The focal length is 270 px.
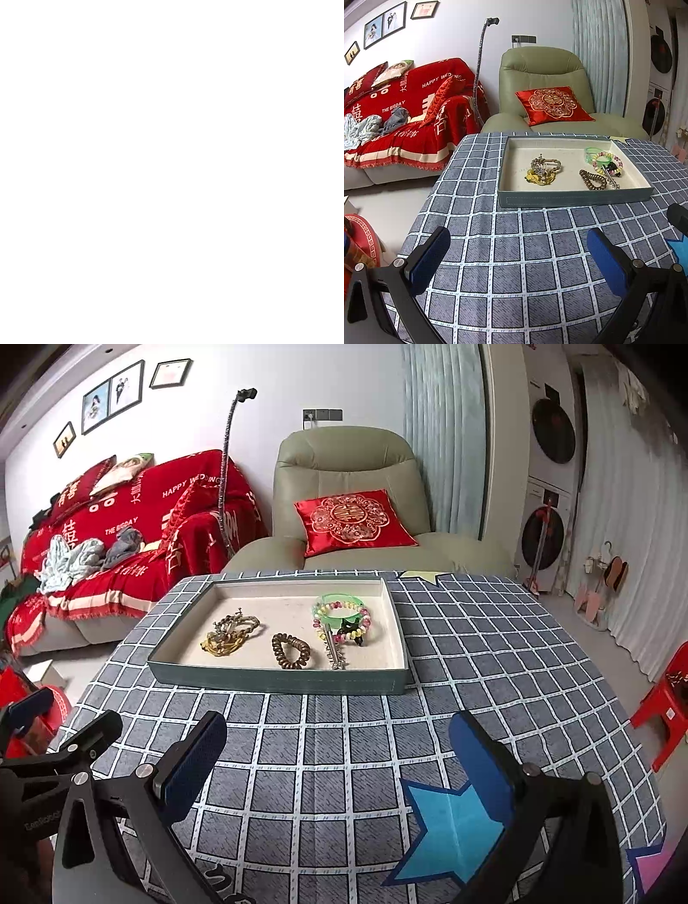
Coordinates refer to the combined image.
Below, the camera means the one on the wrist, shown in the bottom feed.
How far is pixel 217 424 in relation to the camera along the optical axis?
1.200 meters

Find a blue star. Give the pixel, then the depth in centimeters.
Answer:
[451, 830], 14.5 centimeters

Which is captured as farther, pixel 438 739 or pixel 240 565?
pixel 240 565

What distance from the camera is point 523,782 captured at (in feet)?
0.184

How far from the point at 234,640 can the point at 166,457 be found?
74.65 inches

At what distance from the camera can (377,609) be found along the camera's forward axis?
0.391 metres

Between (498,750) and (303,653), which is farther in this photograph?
(303,653)

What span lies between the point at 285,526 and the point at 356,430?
2.160ft

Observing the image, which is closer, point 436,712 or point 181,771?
point 181,771

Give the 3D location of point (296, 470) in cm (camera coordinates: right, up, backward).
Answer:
(-20.2, 83.2, -110.7)

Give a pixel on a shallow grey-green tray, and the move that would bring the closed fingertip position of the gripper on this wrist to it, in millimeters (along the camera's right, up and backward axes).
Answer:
[275,682], offset (-62, -7, -124)

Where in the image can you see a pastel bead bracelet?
(341, 612)

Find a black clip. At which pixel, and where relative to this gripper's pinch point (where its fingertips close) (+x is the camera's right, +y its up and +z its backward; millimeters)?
(352, 632), offset (17, 45, -193)

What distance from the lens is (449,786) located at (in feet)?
0.575

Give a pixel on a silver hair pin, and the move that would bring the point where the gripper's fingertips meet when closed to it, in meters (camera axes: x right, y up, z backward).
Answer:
[334, 653], offset (-0.004, 0.020, -0.168)

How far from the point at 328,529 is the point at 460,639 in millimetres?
747

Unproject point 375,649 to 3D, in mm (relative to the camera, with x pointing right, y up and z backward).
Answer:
(47, -13, -317)

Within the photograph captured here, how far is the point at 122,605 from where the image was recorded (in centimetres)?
88.0

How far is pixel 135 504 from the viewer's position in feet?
3.790

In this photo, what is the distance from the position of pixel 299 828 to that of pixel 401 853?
7.6 cm

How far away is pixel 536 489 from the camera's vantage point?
115.3cm

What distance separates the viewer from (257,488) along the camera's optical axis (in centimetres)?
149.2

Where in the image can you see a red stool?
(667, 700)
